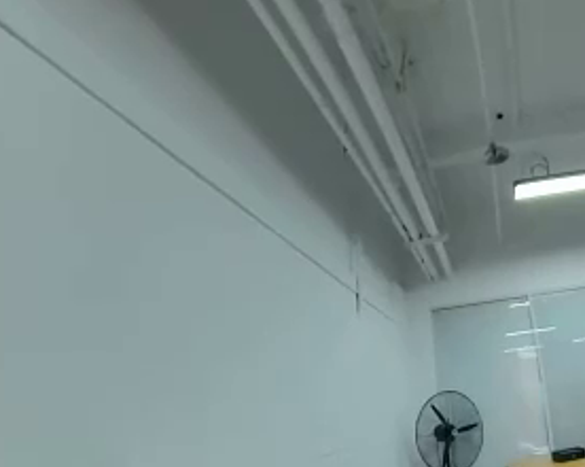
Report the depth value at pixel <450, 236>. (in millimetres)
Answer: 3323 millimetres
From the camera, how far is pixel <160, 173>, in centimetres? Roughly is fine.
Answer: 117 centimetres
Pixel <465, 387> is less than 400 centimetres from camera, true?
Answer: yes
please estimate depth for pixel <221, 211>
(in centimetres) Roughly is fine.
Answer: 137 centimetres
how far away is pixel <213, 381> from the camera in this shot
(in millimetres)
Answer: 1062 millimetres
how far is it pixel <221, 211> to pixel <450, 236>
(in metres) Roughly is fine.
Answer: 2.80 metres
